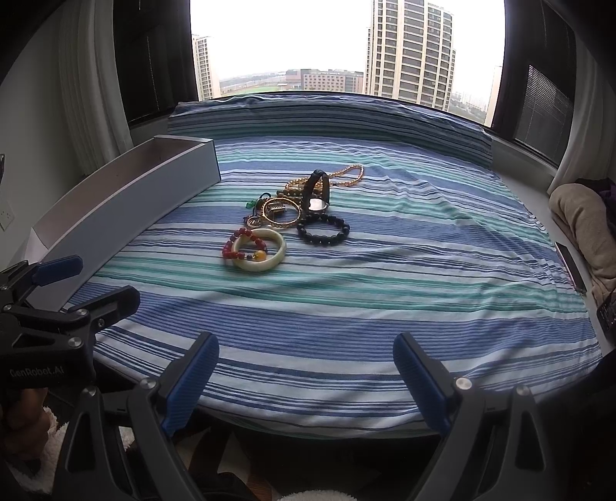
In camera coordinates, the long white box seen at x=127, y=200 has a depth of 0.31 m.
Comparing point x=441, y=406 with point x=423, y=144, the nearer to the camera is point x=441, y=406.
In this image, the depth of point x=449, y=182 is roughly 0.49 m.
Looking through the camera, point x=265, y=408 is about 0.19 m away.
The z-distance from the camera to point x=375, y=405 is 0.19 m.
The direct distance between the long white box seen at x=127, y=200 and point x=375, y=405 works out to 0.46 m.
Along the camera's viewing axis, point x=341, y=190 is 0.44 m out.
